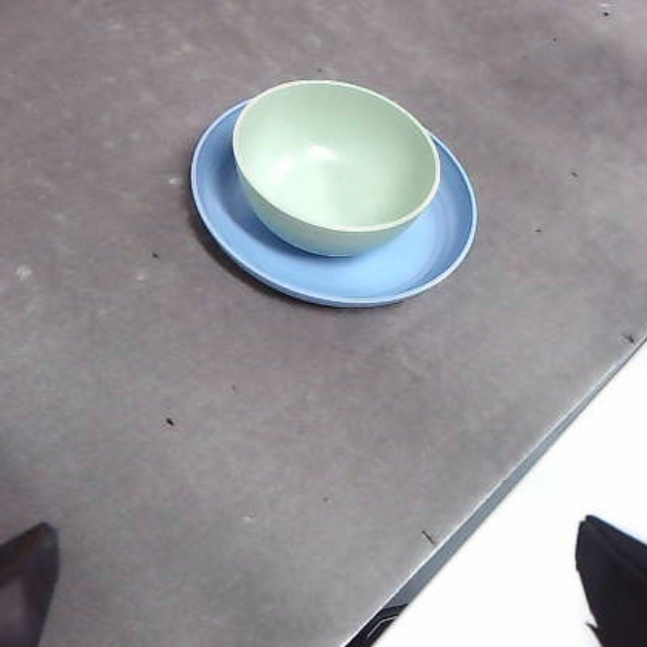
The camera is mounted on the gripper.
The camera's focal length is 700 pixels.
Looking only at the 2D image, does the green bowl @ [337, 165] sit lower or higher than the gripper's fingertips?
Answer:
higher
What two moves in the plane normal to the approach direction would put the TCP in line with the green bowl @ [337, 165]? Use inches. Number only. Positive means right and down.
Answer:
+0.4, -1.2
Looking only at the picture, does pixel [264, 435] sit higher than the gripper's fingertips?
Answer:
yes
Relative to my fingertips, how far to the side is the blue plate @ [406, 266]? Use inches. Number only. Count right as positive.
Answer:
+2.3
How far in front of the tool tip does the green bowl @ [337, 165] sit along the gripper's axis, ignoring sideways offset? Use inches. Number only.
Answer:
17.1
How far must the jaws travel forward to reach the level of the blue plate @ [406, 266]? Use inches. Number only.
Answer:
14.6
